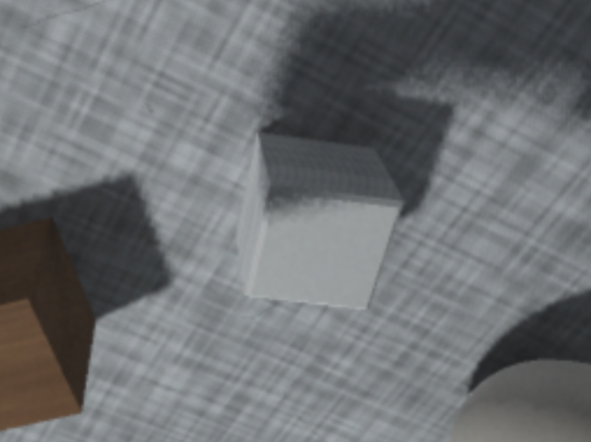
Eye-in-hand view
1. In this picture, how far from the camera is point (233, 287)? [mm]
225 mm
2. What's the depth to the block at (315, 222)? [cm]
18 cm
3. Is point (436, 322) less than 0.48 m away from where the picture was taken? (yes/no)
Yes
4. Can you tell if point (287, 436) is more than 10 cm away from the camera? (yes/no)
Yes
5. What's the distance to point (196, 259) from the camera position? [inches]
9 in
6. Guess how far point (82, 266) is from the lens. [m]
0.21 m
